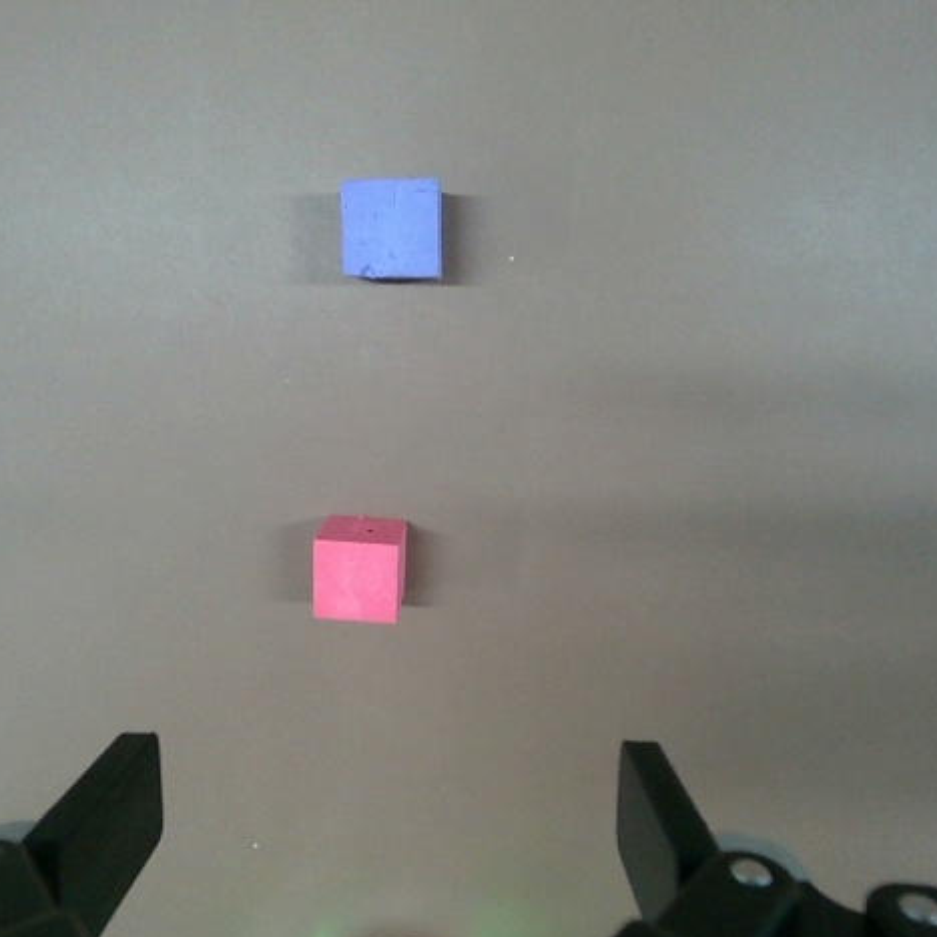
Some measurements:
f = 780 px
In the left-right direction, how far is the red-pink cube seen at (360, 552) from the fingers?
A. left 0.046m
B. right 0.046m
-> A. left 0.046m
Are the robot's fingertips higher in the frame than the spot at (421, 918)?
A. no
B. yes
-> B. yes
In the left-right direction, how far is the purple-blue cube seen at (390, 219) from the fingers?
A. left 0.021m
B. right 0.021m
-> A. left 0.021m
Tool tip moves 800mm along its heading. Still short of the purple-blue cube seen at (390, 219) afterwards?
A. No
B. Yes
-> A. No
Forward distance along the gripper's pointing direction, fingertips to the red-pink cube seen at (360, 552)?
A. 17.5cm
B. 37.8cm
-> B. 37.8cm
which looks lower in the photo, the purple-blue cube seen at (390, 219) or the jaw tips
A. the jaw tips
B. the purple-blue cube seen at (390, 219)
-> A. the jaw tips
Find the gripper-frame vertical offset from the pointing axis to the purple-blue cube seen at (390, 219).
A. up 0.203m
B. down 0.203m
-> A. up 0.203m
